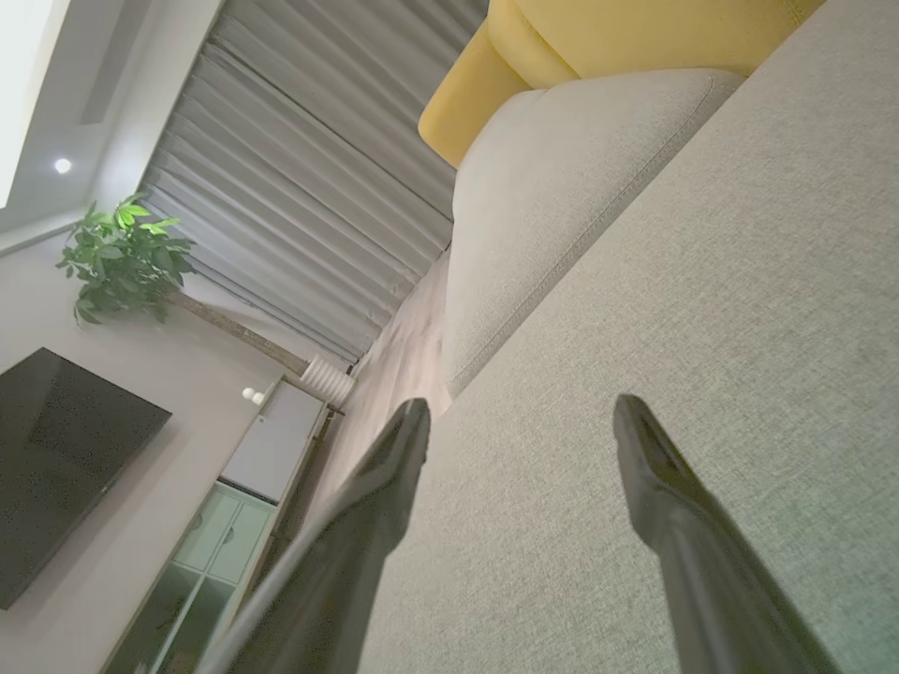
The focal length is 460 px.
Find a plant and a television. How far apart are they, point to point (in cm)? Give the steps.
Plant: pixel (125, 258), depth ~ 275.8 cm
Television: pixel (18, 469), depth ~ 191.0 cm
Offset in the image plane ~ 114.6 cm
Depth offset = 275.8 - 191.0 = 84.8 cm
Straight-line distance = sqrt(offset in the image plane**2 + depth offset**2) = sqrt(114.6**2 + 84.8**2) = 142.6 cm
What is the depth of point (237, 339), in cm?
335.7
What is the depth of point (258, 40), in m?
2.970
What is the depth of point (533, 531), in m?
0.237
